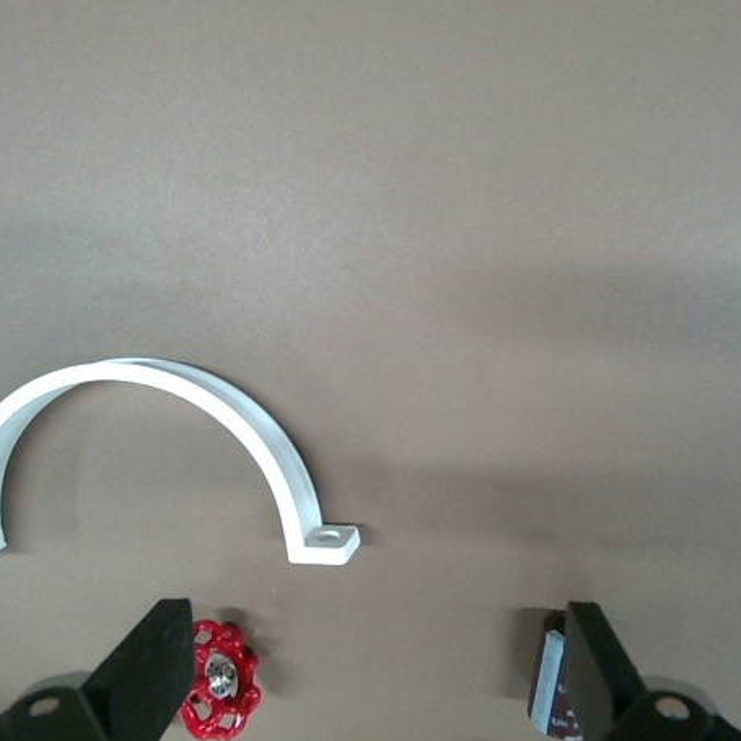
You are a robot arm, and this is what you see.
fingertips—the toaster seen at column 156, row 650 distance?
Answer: I can't see the toaster here.
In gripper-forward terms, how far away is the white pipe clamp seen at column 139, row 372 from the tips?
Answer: About 103mm, forward only.
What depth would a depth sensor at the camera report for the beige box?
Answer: I don't see any beige box in this image.
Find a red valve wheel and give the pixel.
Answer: column 219, row 681
